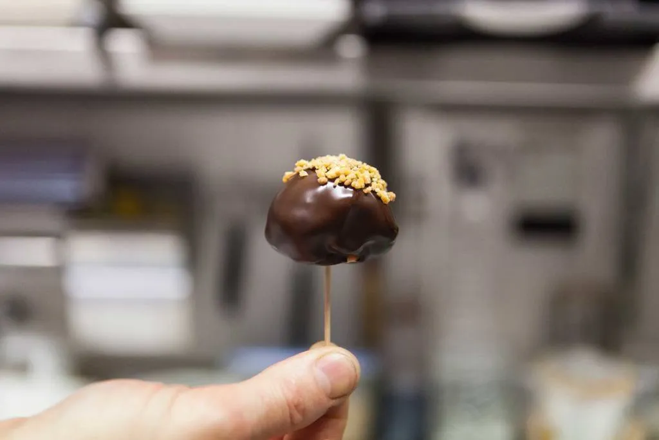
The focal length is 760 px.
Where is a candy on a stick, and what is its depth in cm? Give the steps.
Pixel: (331, 216)
Edges: (289, 257), (378, 171)
Span in the image = sqrt((378 - 289)**2 + (257 - 171)**2) = 124 px
Real span ~ 4.2 cm
Distance = focal length * real span / span in the image = 760 * 4.2 / 124 = 25.7 cm
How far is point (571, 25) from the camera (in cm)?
36.9
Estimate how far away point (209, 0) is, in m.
0.36
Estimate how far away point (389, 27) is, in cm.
37.1
